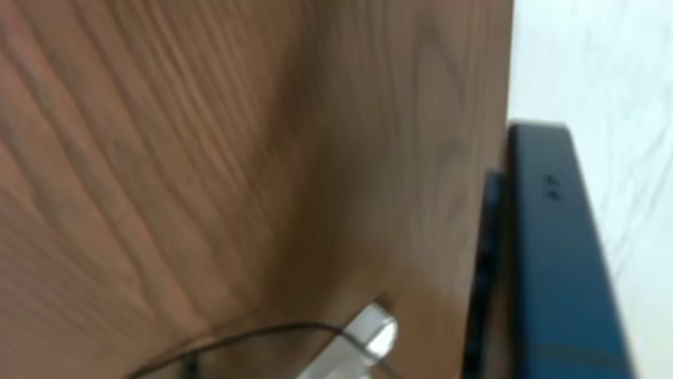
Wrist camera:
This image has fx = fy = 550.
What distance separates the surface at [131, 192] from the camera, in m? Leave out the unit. 0.275
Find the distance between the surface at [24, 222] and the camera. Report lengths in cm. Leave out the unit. 24.5
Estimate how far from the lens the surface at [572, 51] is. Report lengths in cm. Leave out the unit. 42.3
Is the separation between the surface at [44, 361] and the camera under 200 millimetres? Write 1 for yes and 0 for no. 0
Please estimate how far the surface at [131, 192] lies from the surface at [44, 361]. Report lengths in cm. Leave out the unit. 10.1
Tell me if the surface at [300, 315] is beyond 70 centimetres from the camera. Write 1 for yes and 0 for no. 0
